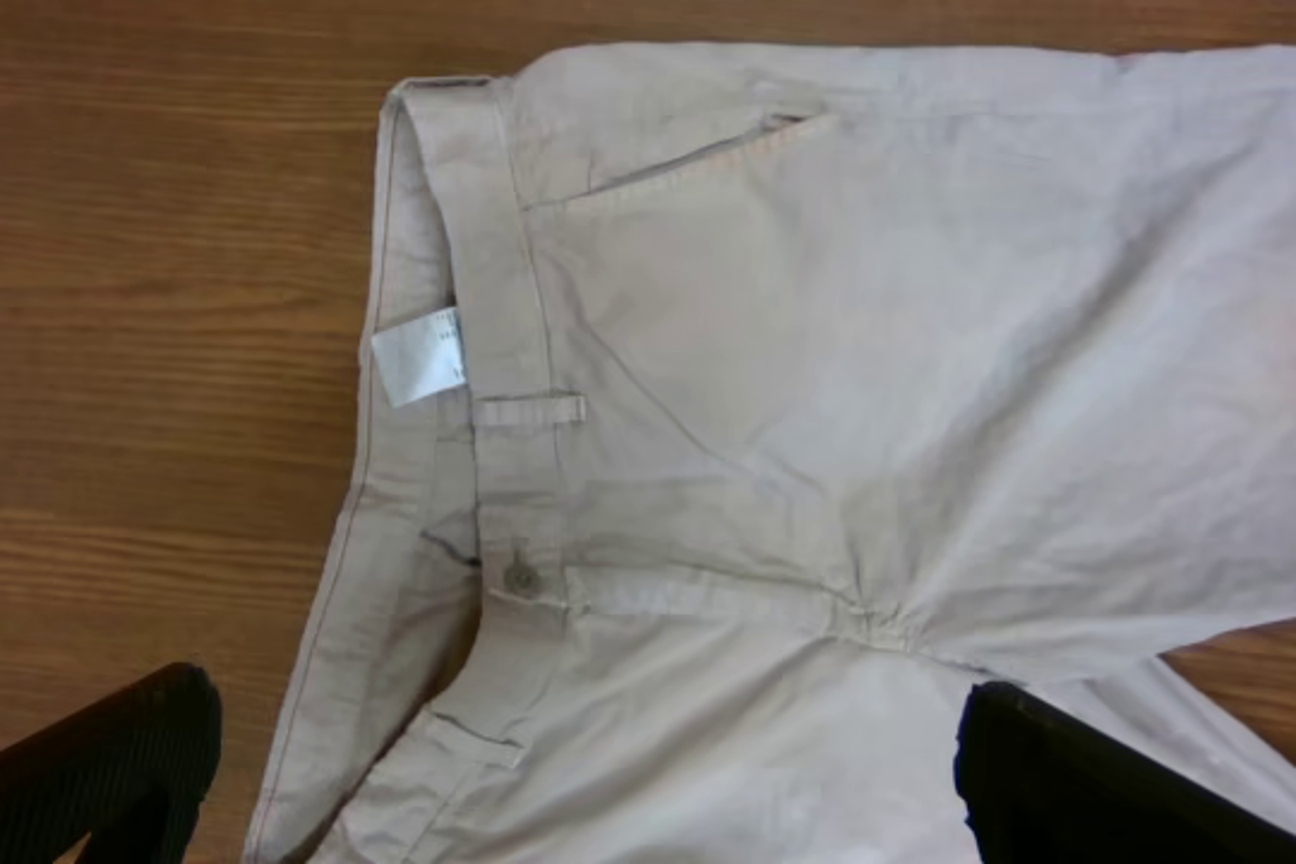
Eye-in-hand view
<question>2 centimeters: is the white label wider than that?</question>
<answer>yes</answer>
